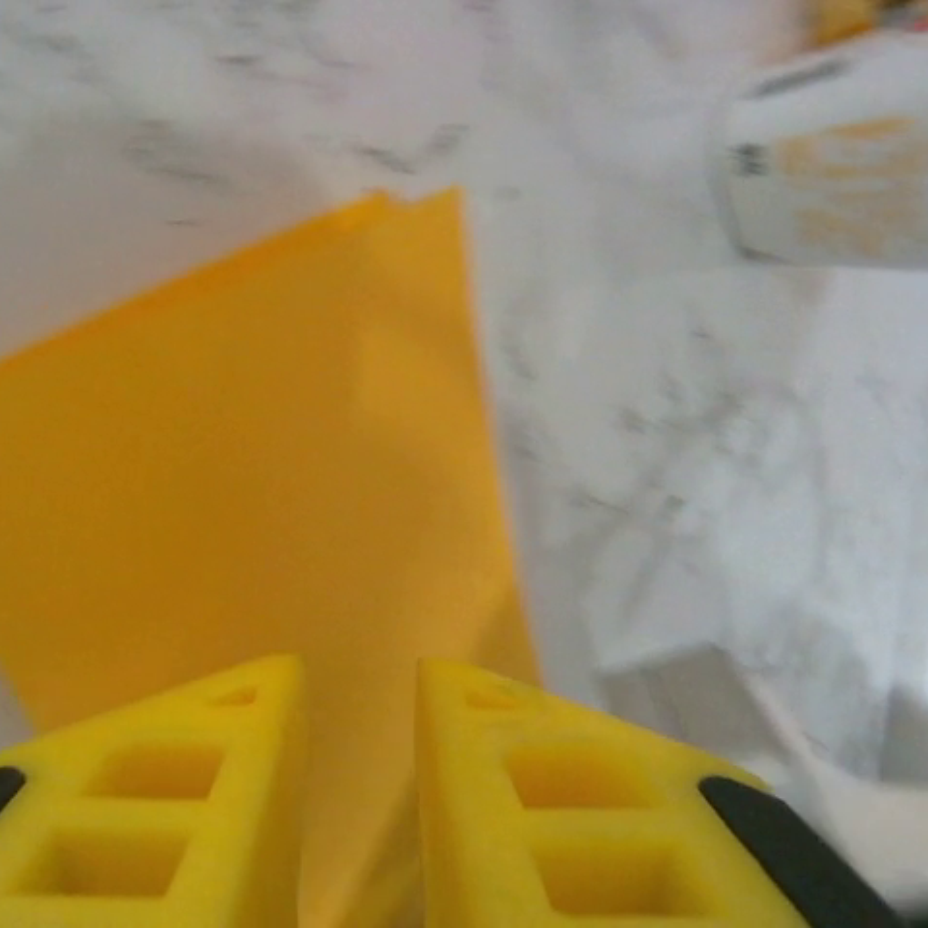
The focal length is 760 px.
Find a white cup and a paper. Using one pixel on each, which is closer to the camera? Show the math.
White cup: pixel (861, 145), depth ≈ 20.5 cm
Paper: pixel (225, 466), depth ≈ 12.1 cm
Comparison: 12.1 < 20.5
Closer to the camera: paper
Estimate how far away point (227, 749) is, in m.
0.069
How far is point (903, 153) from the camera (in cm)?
19.9
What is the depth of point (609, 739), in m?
0.070
